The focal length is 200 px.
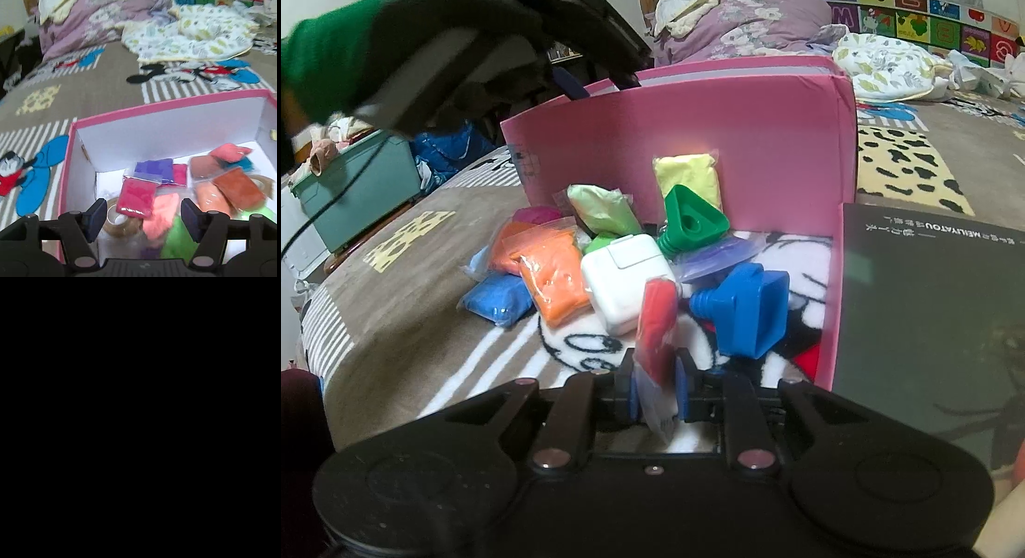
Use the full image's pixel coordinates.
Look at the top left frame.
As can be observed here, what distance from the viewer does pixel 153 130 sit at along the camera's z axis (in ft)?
0.883

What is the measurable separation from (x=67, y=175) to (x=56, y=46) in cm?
95.3

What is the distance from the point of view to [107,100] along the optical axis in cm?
49.0

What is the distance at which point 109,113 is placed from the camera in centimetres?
24.8

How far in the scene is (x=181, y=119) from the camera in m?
0.263

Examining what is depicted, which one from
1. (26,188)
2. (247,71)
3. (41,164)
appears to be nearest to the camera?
(26,188)

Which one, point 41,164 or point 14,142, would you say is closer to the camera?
point 41,164

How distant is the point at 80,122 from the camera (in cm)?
24.8

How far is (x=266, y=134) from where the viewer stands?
0.273m

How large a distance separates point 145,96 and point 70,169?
309mm

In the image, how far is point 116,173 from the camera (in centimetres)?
31.1

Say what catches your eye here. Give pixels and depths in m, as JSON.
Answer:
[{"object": "pink box", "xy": [172, 104], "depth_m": 0.248}, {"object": "Mickey-print blanket", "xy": [38, 104], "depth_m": 0.555}, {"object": "tape roll", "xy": [118, 221], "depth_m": 0.217}]

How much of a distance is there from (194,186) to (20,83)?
90.2cm

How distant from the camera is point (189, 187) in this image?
0.257 meters

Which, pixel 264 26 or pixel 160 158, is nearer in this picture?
pixel 160 158

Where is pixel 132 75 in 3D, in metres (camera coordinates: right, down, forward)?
(-0.017, -0.184, 0.572)

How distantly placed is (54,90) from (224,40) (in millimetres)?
593

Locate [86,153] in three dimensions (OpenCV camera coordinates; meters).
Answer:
(-0.075, 0.021, 0.283)
